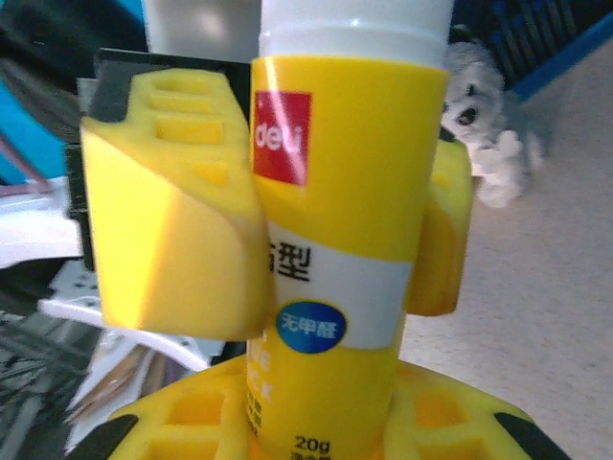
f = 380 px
Find the distance between the surface at (469, 49) and the camera. A rough figure will do.
Answer:
408 mm
What is the depth value of the surface at (563, 102)? A rough figure will do.
Answer:
550 mm
Camera distance of the surface at (584, 58)? A rough figure will do.
Answer:
579 mm
